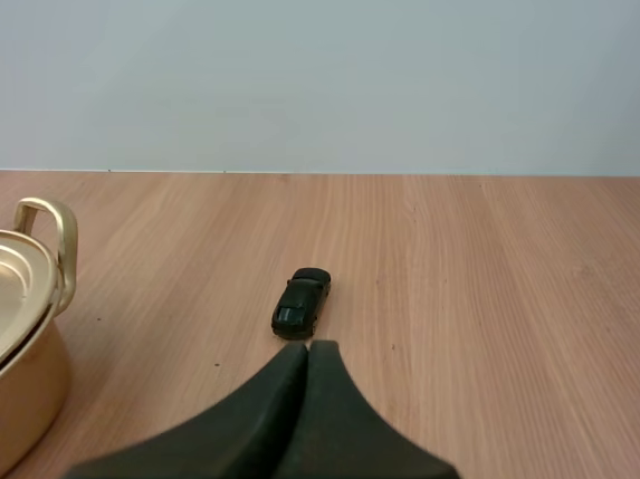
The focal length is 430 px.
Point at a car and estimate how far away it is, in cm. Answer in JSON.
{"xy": [299, 302], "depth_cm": 28.9}
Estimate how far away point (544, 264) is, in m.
0.35
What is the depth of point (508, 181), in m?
0.47
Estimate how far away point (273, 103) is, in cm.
44.5
